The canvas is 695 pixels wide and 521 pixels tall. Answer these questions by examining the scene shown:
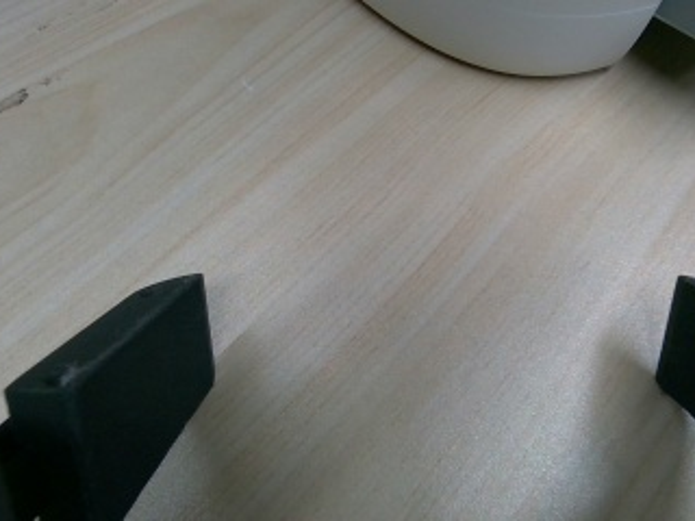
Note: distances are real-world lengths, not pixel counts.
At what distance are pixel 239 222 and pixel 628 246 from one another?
0.312ft

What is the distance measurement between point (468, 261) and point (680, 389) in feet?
0.163

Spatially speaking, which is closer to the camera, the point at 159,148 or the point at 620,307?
the point at 620,307

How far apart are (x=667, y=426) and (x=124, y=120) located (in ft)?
0.508

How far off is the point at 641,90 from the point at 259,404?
0.440 ft

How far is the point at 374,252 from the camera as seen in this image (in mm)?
113

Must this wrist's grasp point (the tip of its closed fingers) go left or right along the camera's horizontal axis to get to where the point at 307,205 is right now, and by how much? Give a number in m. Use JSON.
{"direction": "left", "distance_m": 0.031}

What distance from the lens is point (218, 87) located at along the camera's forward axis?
142 mm

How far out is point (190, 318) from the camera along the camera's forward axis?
0.266 feet

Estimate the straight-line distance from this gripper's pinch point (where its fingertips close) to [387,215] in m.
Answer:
0.022

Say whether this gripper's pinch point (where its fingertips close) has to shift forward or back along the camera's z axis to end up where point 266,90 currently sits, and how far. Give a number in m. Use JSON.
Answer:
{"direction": "forward", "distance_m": 0.028}

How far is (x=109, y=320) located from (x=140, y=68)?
10.5cm

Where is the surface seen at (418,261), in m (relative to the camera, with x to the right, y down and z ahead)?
(0.017, 0.000, 0.111)

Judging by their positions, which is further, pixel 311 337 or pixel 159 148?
pixel 159 148

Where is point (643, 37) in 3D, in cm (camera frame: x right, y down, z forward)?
(9.3, -7.0, 13.8)

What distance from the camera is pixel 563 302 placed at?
0.103 metres

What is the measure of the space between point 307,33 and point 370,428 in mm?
120

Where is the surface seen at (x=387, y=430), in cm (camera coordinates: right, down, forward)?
(0.8, 3.4, 9.5)

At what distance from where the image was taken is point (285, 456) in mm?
95

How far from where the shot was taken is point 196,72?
0.477 ft

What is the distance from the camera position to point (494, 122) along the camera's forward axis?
0.419 ft

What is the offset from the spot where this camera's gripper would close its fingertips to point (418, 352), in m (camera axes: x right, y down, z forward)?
(-0.005, 0.012, -0.011)

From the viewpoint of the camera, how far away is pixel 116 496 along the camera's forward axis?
64mm

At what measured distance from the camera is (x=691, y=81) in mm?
129

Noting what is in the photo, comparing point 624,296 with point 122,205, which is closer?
point 624,296
